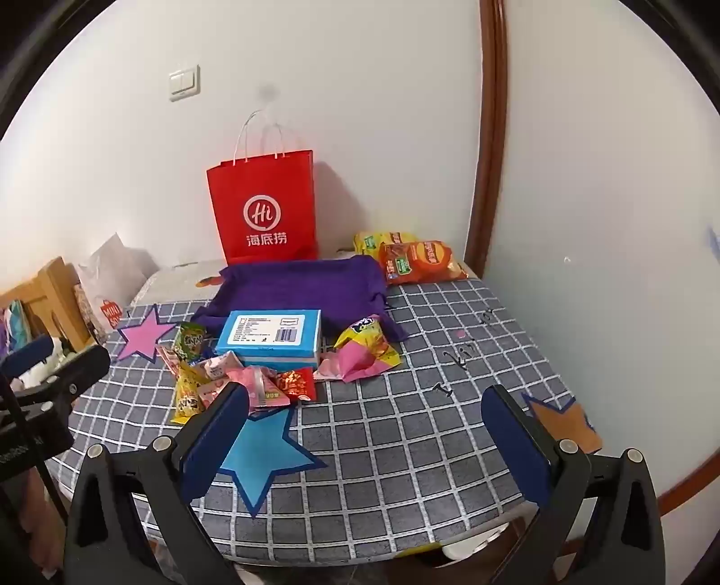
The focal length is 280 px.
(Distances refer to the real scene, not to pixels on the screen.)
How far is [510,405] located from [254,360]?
370 mm

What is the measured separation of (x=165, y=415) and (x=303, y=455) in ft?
0.745

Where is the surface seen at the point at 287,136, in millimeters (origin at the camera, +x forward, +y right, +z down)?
(561, -190, -412)

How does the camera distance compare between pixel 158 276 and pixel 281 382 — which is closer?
pixel 281 382

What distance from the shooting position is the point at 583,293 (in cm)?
43.2

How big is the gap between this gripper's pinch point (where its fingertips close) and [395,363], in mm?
298

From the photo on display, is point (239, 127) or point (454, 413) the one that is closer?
point (454, 413)

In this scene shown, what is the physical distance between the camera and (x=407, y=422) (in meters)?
0.338

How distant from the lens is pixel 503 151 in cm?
60.3

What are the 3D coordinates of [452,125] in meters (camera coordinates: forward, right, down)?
(0.602, 0.232, -0.485)

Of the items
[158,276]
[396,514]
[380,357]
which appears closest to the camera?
[396,514]

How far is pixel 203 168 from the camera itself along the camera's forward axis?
1.817ft

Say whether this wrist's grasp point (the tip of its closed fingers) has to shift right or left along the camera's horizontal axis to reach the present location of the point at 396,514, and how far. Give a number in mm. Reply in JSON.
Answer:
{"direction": "right", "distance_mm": 32}

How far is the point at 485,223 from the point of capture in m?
0.742

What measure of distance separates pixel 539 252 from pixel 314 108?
637 millimetres

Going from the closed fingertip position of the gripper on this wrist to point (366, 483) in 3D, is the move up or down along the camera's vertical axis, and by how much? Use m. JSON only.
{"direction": "down", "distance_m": 0.166}

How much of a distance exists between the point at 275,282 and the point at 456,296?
40.0 cm

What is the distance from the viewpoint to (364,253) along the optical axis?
2.133ft

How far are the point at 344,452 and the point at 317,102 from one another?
705 millimetres

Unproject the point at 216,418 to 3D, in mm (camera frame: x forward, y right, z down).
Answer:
(77, -49, 37)

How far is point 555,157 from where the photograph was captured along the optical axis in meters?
0.432

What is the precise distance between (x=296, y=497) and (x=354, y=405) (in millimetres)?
150

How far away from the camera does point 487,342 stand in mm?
459

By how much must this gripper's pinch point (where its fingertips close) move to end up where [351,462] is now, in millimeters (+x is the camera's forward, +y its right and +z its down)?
(164, -18, 149)

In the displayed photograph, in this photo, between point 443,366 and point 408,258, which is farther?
point 408,258

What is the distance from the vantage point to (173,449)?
58 mm

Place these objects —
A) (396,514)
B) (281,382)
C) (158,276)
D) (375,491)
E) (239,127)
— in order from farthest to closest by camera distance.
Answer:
(158,276)
(239,127)
(281,382)
(375,491)
(396,514)
